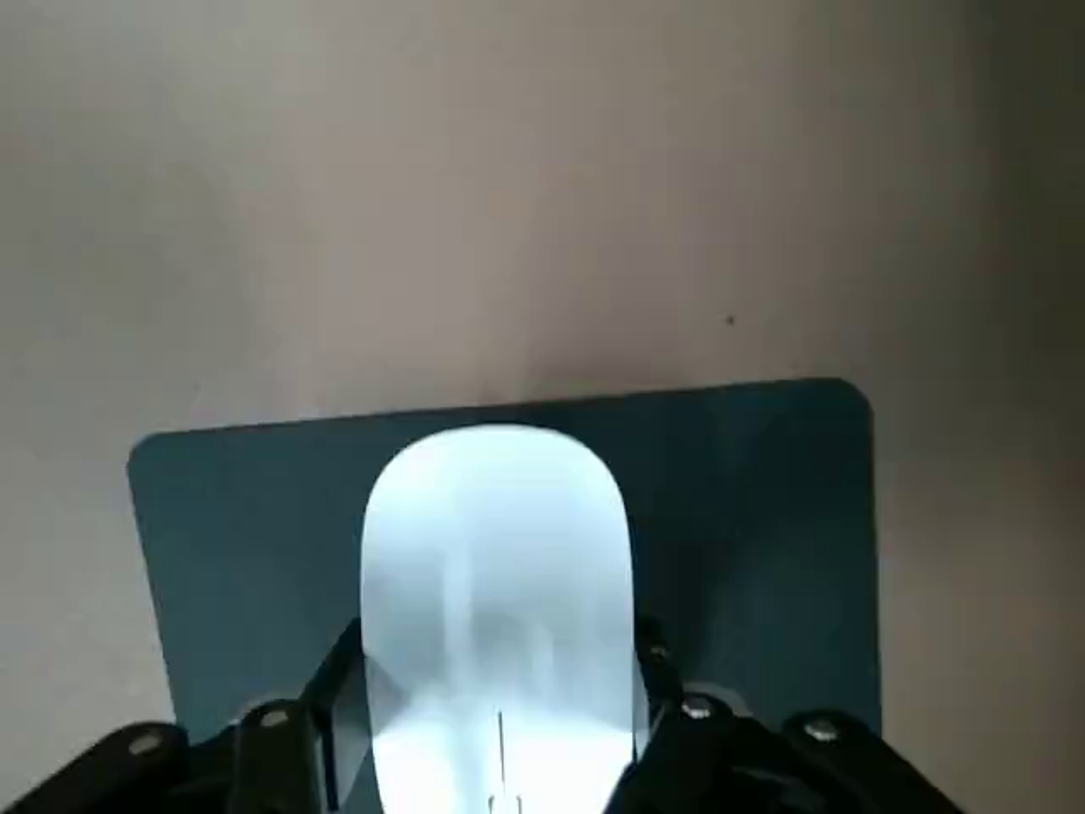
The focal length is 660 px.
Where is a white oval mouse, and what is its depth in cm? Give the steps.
Location: (499, 563)
Edge pixels: (361, 619), (633, 619)
Span in pixels = 633 − 361 = 272 px
Real span ≈ 6.0 cm
Depth = focal length × real span / span in pixels = 660 × 6.0 / 272 = 14.6 cm
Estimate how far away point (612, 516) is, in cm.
14.3
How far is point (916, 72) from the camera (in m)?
0.158
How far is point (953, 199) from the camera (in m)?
0.161
